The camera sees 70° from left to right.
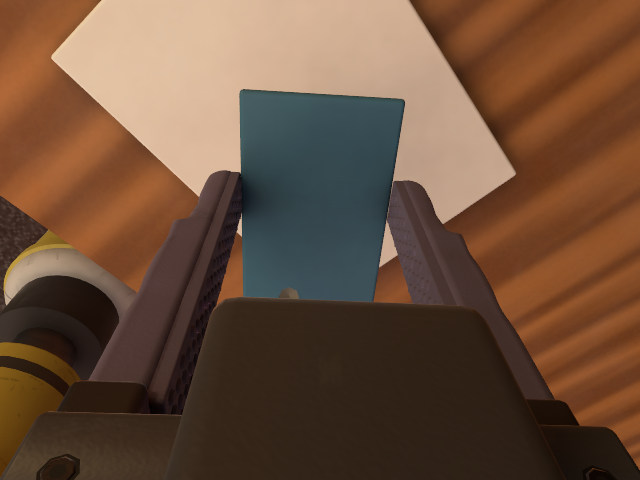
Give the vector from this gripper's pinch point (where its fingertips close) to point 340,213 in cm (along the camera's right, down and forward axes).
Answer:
(0.9, 0.6, 0.2)

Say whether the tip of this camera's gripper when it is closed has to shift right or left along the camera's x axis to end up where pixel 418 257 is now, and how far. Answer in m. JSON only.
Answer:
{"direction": "right", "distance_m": 0.029}

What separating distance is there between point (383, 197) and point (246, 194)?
5.0cm

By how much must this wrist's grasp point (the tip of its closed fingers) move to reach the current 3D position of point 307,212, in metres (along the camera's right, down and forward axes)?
(-0.003, 0.006, 0.001)

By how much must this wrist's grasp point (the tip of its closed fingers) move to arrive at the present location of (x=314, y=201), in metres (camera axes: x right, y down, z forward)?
(-0.001, 0.002, -0.001)

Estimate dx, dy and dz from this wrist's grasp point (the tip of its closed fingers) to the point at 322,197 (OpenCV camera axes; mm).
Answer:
(2, 0, -2)

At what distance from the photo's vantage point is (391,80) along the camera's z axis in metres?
0.248

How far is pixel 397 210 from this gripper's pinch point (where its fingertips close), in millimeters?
32

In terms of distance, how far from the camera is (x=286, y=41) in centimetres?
23.5

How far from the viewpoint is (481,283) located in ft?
0.365

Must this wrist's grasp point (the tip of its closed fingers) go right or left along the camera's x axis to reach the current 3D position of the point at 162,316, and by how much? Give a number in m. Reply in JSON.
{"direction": "left", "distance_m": 0.031}

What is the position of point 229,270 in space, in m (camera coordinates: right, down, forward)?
(-0.064, 0.022, 0.321)

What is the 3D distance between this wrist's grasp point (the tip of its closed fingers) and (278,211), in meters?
0.015

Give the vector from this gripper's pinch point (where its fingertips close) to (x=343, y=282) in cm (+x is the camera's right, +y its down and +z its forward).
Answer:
(1.1, 3.3, 1.8)

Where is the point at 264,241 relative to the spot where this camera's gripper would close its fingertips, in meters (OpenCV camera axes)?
(-0.020, 0.017, 0.006)

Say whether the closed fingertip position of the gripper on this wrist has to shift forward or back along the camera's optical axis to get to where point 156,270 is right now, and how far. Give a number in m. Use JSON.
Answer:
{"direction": "back", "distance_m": 0.061}

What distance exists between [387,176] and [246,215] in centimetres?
5.4

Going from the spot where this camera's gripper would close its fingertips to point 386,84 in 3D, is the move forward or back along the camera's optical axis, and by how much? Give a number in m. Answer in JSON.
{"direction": "forward", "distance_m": 0.081}

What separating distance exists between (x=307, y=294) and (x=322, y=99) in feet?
0.260

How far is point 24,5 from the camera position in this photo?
0.233m
